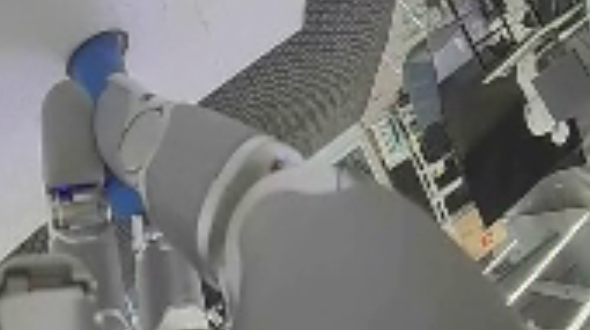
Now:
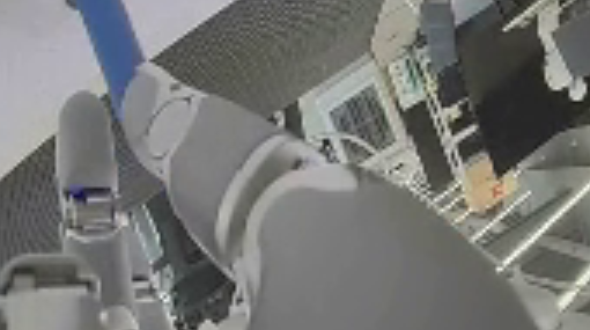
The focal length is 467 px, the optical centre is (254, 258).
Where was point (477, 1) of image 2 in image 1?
[457, 56]
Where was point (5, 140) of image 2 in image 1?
out of view
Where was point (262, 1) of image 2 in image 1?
[267, 70]
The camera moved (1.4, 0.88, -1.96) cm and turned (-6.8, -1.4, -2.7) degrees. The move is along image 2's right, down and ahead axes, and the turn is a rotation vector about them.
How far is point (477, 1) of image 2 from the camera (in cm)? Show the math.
In image 1: (457, 56)
Lens distortion: too large to triangulate
Estimated depth ≈ 198.4 cm
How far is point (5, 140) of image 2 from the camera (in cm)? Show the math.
In image 1: out of view, so can't triangulate
Estimated depth ≈ 22.1 cm
